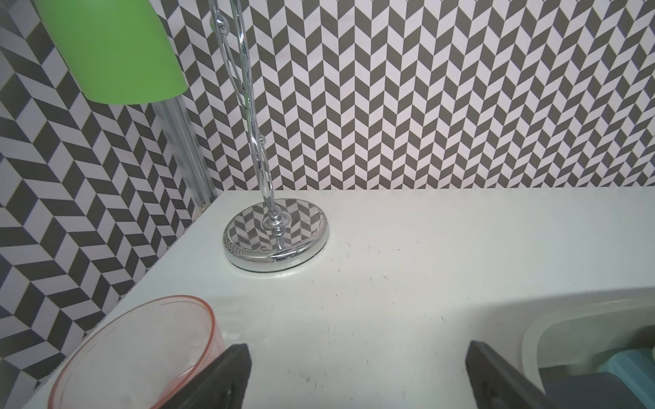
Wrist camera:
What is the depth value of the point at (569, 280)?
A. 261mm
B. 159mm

A.

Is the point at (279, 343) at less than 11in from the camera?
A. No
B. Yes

B.

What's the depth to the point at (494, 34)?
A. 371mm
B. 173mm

A.

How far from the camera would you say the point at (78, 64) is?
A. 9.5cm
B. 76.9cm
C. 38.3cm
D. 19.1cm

D.

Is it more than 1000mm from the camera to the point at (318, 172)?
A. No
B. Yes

A.

